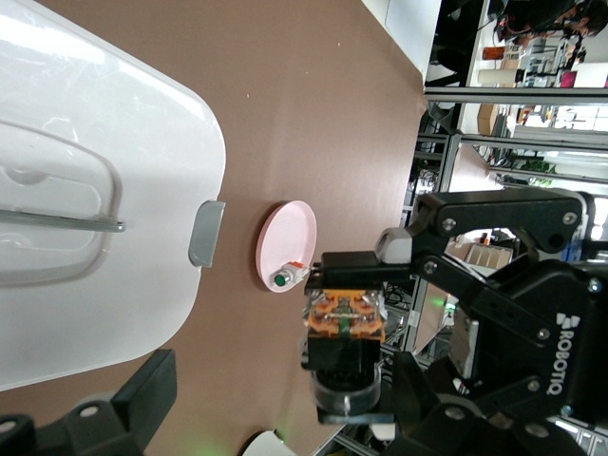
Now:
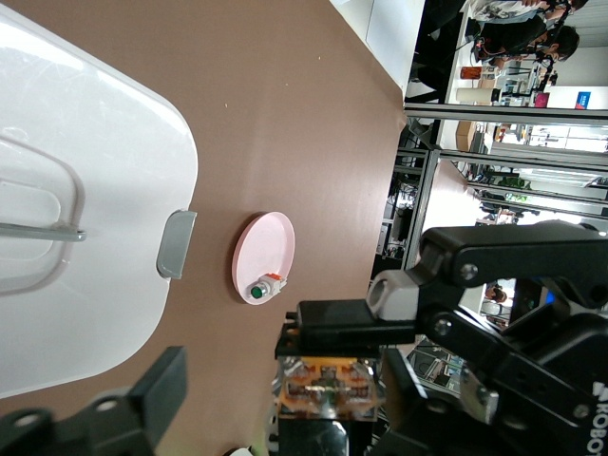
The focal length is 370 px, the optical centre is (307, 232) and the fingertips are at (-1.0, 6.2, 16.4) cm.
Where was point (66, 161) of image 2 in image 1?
[105, 156]
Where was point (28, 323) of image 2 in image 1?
[74, 310]
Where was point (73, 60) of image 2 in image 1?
[109, 57]
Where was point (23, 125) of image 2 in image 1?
[65, 123]
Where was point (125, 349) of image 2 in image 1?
[161, 335]
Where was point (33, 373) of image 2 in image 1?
[76, 357]
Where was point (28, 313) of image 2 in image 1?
[73, 301]
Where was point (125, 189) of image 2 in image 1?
[159, 181]
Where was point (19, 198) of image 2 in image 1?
[64, 191]
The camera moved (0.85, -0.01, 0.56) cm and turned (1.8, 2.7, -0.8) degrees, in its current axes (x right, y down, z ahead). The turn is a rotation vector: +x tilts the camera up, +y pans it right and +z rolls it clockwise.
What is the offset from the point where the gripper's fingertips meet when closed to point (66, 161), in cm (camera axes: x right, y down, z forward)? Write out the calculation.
In image 1: (105, 156)
Lens distortion: small
With the camera's turn undone = (105, 156) rotated by (-1.8, -2.7, 0.8) degrees = (84, 163)
Disparity in x = 84 - 66 = 18 px
Pixels from centre = 84 - 307 = -223 px
Depth = (focal length · move right - pixels from centre · move ahead) / disparity = (370 · 0.85 - (-223) · 0.56) / 18 = (314.5 - (-124.88)) / 18 = 439.38 / 18 = 24.4 cm
Right of the camera ≈ -16.1 cm
Down from the camera ≈ -4.7 cm
Offset = (right, down, depth) - fingertips = (-16.1, -4.7, 24.4) - (-1.0, 6.2, 16.4) = (-15.1, -10.9, 8.0) cm
Between the fingers? no
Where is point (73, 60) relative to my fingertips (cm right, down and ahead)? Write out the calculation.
In image 1: (109, 57)
Lens distortion: small
With the camera's turn undone = (109, 57) rotated by (-1.8, -2.7, 0.8) degrees = (92, 64)
Disparity in x = 92 - 73 = 19 px
Pixels from centre = 92 - 307 = -215 px
Depth = (focal length · move right - pixels from centre · move ahead) / disparity = (370 · 0.85 - (-215) · 0.56) / 19 = (314.5 - (-120.4)) / 19 = 434.9 / 19 = 22.9 cm
Right of the camera ≈ -14.7 cm
Down from the camera ≈ -10.7 cm
Offset = (right, down, depth) - fingertips = (-14.7, -10.7, 22.9) - (-1.0, 6.2, 16.4) = (-13.7, -16.9, 6.5) cm
Between the fingers? no
